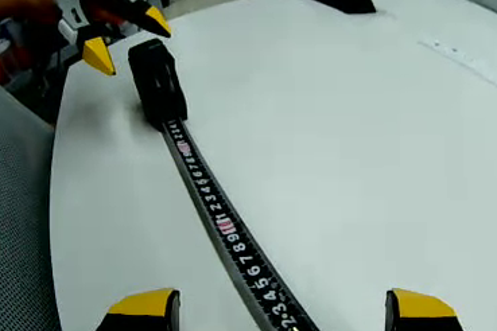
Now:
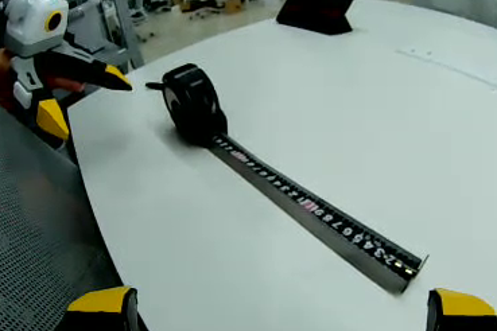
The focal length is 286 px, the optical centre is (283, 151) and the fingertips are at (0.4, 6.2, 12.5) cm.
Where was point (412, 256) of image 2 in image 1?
[315, 327]
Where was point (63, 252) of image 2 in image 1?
[16, 223]
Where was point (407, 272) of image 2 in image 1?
out of view
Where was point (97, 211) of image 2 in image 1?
[53, 185]
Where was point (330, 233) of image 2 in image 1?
[235, 268]
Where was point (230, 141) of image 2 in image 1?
[183, 128]
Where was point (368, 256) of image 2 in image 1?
[263, 311]
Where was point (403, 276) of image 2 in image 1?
out of view
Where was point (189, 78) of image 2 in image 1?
[151, 54]
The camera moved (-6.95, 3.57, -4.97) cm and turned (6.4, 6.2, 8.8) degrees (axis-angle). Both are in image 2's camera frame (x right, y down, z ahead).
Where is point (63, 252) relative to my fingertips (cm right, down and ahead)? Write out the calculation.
In image 1: (16, 223)
Lens distortion: too large to triangulate
Depth by eye ≈ 20.2 cm
Right of the camera ≈ -21.1 cm
Down from the camera ≈ 9.7 cm
From the fingertips = (right, down, depth) - fingertips = (-21.1, 9.7, 20.2) - (0.4, 6.2, 12.5) = (-21.5, 3.5, 7.7) cm
Between the fingers? no
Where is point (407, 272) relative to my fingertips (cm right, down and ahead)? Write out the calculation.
In image 1: out of view, so can't triangulate
Depth by eye ≈ 16.7 cm
Right of the camera ≈ 8.4 cm
Down from the camera ≈ 8.2 cm
From the fingertips = (right, down, depth) - fingertips = (8.4, 8.2, 16.7) - (0.4, 6.2, 12.5) = (8.0, 2.0, 4.2) cm
Between the fingers? no
